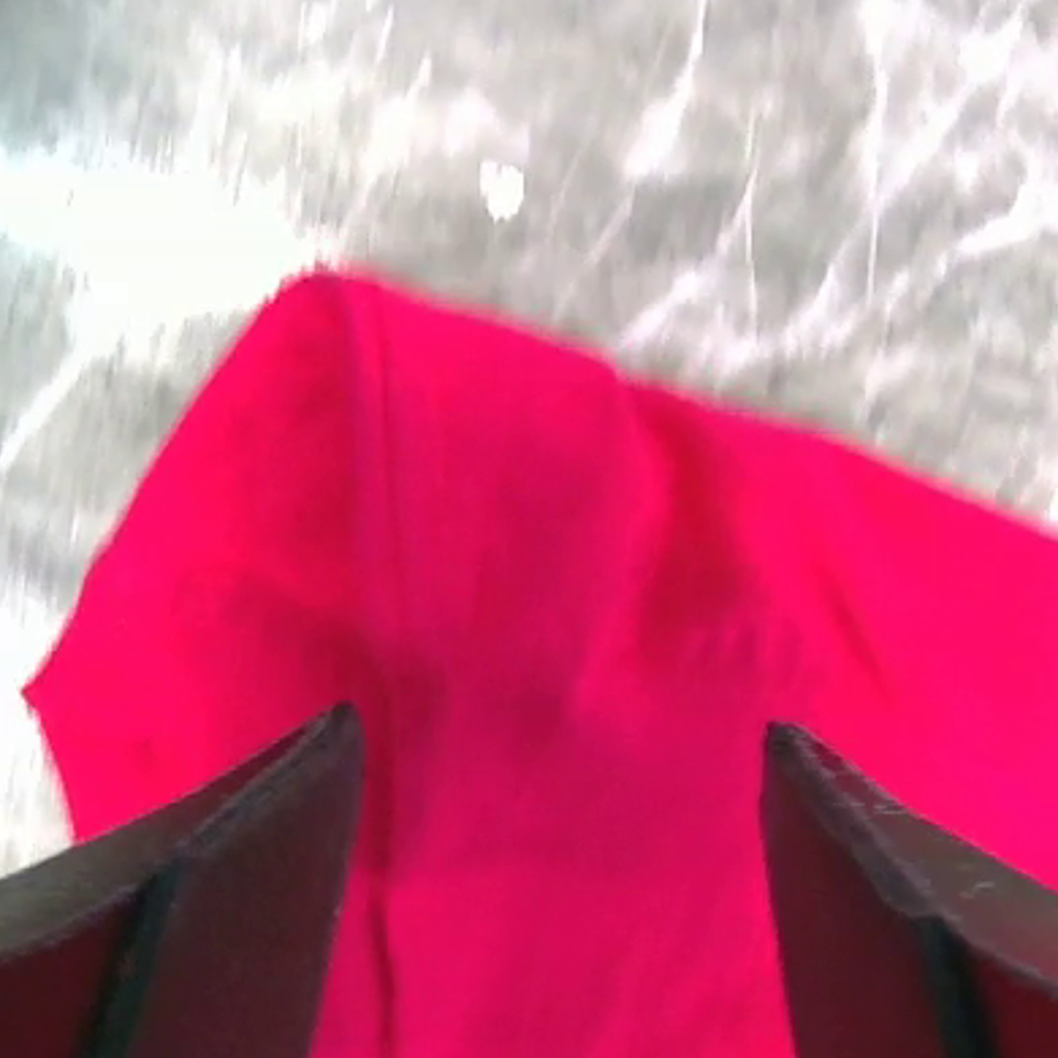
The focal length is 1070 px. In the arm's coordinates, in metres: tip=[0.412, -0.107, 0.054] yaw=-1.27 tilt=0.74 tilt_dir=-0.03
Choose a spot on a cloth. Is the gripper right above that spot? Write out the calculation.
Cloth: at (571, 573)
Going straight down, the gripper lands at: (513, 684)
Error right in the picture: about 0.010 m
Error up in the picture: about 0.019 m
Picture right, in the arm's axes = (cos(yaw), sin(yaw)) = (cos(-1.27), sin(-1.27)) = (0.296, -0.955)
Picture up, in the arm's axes = (-sin(yaw), cos(yaw)) = (0.955, 0.296)
Move = error right * picture right + error up * picture up = 0.010 * (0.296, -0.955) + 0.019 * (0.955, 0.296) = (0.021, -0.004) m
Target = tip + move = (0.412, -0.107) + (0.021, -0.004) = (0.433, -0.111) m
Length of the move = sqrt(0.021^2 + (-0.004)^2) = 0.021 m
Lined up (within 0.02 m)? 0.021 >= 0.02, so no
